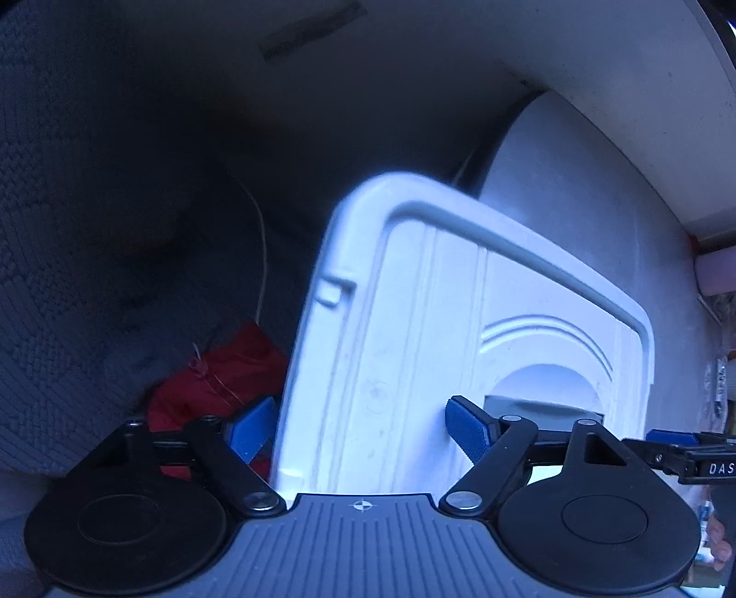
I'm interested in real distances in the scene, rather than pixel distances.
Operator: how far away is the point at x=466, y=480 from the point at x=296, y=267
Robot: Somewhere around 0.453 meters.
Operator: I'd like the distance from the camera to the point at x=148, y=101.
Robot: Somewhere near 0.258 meters.
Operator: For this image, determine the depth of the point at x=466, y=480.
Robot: Roughly 0.070 meters.
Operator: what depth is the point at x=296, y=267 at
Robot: It's 0.492 meters away.
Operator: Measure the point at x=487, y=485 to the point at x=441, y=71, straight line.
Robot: Straight line: 0.436 meters.
